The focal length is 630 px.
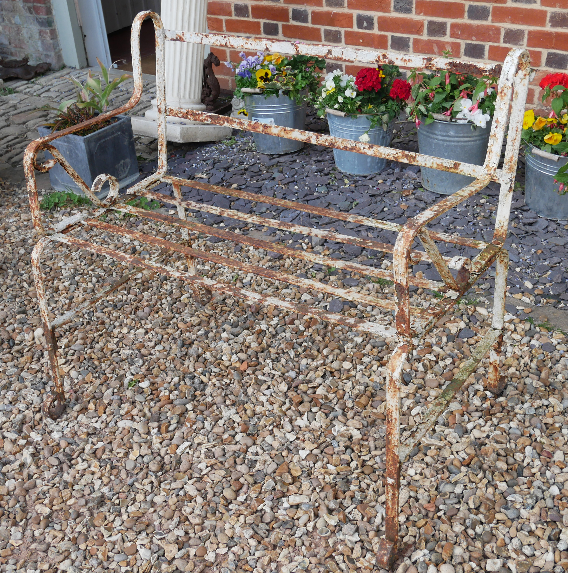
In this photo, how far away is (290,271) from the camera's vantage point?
9.93 ft

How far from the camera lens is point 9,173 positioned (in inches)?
166

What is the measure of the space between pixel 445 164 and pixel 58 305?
1888mm

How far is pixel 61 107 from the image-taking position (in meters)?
3.72

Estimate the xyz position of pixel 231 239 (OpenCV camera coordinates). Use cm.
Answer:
(-18, -16, 217)

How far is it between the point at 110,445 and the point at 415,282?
1.17 meters

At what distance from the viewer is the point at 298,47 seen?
2.15 metres

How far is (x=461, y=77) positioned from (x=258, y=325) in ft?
5.76

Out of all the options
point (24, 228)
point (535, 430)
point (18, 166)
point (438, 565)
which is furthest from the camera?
point (18, 166)

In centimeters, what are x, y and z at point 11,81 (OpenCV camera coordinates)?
(-250, -188, 579)

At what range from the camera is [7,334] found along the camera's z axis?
2.73 m

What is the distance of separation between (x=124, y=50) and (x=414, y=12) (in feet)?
12.5

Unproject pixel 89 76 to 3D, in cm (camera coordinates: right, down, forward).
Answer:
(-121, -131, 394)

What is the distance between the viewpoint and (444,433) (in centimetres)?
212

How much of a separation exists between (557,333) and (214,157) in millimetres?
2462

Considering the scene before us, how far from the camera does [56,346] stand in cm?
227

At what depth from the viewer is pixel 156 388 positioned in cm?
239

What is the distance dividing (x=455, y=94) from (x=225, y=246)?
4.71ft

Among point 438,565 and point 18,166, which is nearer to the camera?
point 438,565

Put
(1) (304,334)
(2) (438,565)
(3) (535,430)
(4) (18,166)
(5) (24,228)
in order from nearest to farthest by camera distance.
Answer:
1. (2) (438,565)
2. (3) (535,430)
3. (1) (304,334)
4. (5) (24,228)
5. (4) (18,166)

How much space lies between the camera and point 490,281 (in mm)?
2846

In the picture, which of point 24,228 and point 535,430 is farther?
point 24,228

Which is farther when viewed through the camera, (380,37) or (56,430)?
(380,37)
